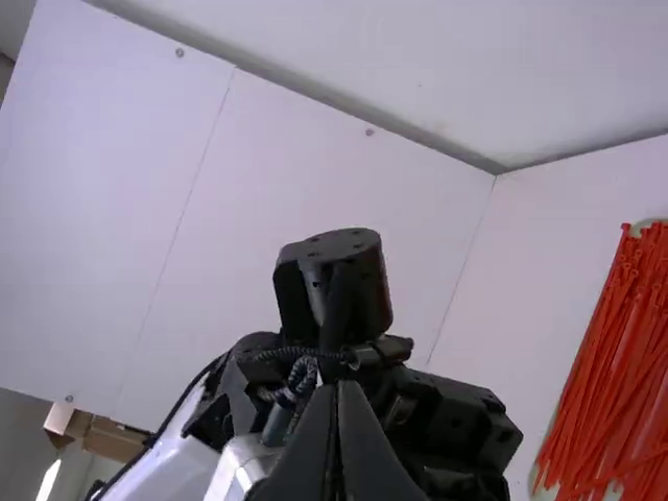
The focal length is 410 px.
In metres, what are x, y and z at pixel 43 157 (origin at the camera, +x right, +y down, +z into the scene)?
(-0.561, -0.189, 0.778)

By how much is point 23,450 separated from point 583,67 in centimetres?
378.5

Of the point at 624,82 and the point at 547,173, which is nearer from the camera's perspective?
the point at 624,82

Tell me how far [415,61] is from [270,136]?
1.120 feet

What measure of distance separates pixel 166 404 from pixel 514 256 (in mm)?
741

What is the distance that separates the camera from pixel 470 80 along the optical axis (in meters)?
0.617

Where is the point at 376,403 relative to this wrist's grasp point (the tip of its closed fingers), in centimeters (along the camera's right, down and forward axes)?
(1.9, 3.5, 9.9)

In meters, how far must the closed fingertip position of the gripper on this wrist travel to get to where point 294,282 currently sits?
0.150

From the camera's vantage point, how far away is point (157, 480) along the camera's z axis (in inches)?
11.17

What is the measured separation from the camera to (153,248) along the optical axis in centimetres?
81.5

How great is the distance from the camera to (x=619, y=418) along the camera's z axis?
43.2 cm

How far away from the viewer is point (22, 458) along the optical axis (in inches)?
112.61

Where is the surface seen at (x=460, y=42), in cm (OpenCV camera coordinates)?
(16.6, -28.1, 53.6)

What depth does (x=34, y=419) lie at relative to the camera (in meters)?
2.871

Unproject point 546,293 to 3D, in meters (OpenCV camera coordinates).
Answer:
(0.322, 0.059, 0.621)

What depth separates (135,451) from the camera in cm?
235.5

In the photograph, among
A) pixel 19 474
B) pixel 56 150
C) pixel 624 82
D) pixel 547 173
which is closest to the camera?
pixel 624 82

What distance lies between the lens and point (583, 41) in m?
0.449

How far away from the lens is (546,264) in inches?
25.38

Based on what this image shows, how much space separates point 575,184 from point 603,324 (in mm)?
260

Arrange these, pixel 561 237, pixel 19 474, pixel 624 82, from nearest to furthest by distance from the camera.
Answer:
pixel 624 82
pixel 561 237
pixel 19 474

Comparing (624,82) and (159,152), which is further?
(159,152)

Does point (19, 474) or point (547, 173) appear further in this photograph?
point (19, 474)

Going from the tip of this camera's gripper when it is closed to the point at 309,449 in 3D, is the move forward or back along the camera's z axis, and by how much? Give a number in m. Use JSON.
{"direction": "back", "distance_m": 0.031}

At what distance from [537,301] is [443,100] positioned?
14.65 inches

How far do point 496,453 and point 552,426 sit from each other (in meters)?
0.399

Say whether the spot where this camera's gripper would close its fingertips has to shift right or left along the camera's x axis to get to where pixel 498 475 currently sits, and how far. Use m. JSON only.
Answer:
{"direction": "right", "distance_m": 0.076}
